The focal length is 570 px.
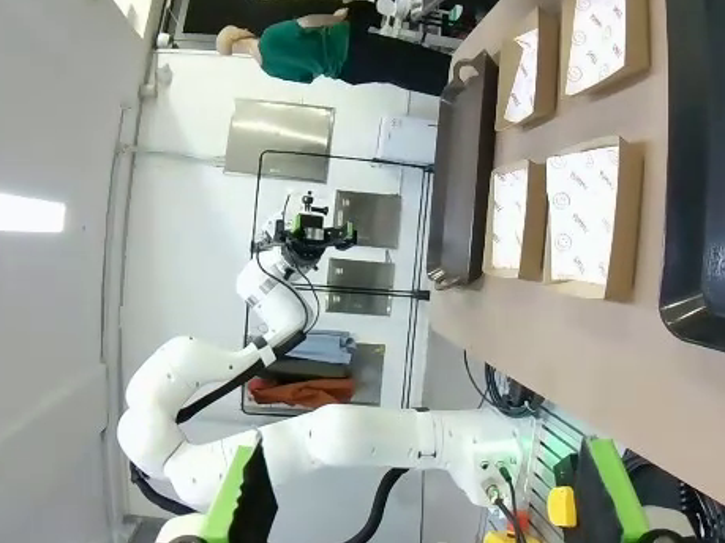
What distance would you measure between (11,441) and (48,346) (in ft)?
2.08

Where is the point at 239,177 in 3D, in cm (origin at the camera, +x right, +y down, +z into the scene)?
(-91.6, -69.4, 414.9)

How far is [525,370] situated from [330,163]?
3.70 meters

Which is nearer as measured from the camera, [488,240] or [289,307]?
[488,240]

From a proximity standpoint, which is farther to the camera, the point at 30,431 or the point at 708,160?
the point at 30,431

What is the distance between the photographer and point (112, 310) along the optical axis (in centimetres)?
392.2

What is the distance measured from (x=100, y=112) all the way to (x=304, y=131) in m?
1.50

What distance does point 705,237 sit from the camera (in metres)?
0.35

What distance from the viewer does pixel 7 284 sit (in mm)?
2415

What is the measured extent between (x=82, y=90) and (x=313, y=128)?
173.6 cm

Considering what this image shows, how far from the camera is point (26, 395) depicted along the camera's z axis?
260.2 centimetres

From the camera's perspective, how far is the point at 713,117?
0.35 meters

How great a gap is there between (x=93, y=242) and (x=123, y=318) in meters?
0.78

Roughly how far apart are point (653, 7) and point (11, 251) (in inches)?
111.16

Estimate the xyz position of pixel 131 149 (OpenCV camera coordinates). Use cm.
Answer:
(-171.0, -90.4, 395.2)

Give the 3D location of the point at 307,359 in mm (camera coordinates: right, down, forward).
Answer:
(-411, 639, 4162)

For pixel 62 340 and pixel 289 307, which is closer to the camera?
pixel 289 307

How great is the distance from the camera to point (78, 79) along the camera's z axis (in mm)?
2965

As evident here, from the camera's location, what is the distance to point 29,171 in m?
2.54

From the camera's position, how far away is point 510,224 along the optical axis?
0.72 meters

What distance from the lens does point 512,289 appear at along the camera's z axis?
28.83 inches

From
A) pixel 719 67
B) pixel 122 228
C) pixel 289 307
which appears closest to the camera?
pixel 719 67

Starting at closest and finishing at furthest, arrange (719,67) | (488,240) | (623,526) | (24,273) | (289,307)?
(623,526) → (719,67) → (488,240) → (289,307) → (24,273)
